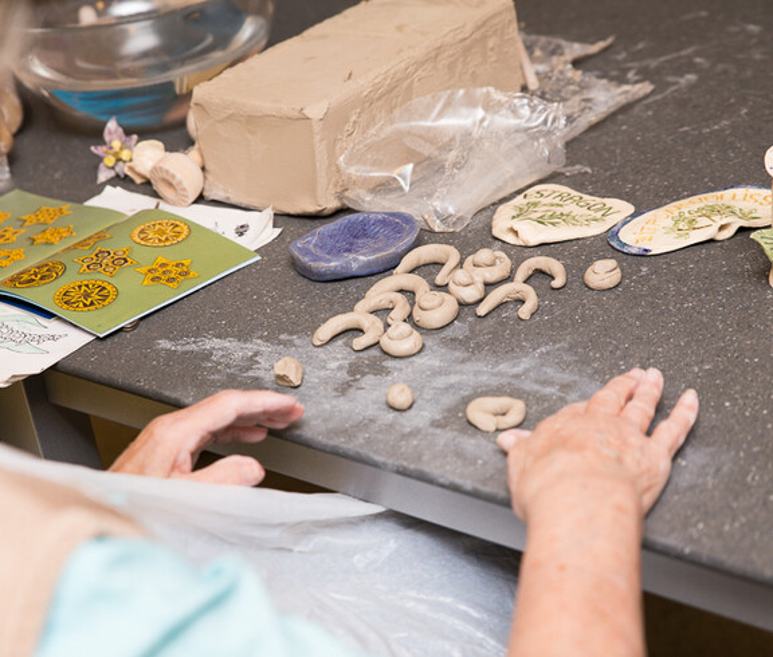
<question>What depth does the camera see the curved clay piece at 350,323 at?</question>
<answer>102.5 centimeters</answer>
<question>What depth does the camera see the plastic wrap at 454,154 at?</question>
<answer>121.2 centimeters</answer>
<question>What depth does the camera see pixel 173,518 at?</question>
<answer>85.7 centimeters</answer>
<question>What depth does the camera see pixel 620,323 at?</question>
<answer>100.3 centimeters</answer>
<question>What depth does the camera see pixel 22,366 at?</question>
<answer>103.2 centimeters</answer>
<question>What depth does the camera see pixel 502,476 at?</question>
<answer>88.5 centimeters</answer>
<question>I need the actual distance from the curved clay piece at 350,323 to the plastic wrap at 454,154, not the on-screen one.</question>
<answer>25.6 centimeters</answer>
